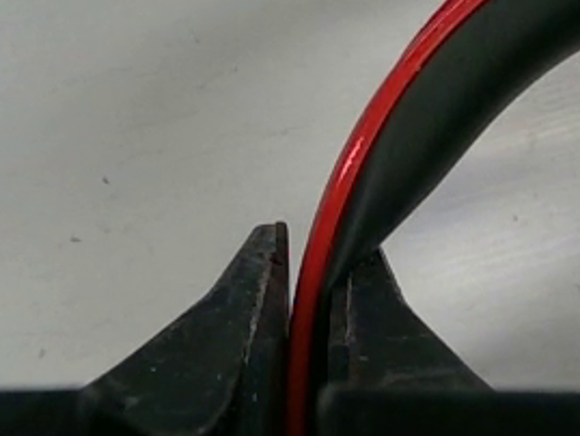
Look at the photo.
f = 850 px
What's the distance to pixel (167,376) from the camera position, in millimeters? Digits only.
86

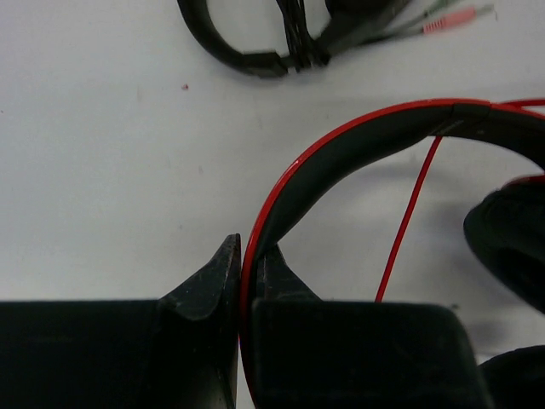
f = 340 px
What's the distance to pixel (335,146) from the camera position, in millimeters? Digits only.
123

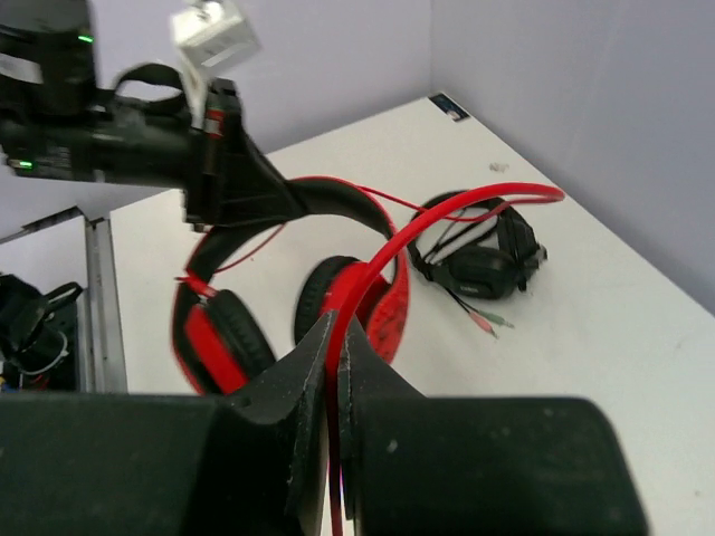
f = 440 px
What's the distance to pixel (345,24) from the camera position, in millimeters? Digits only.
766

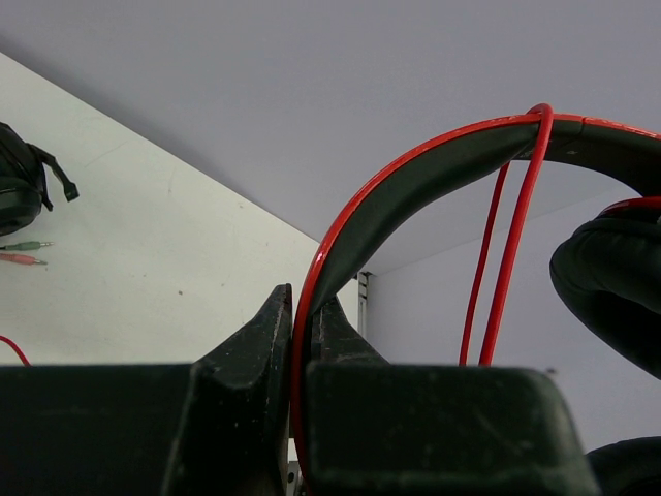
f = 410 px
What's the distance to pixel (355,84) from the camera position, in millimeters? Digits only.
536

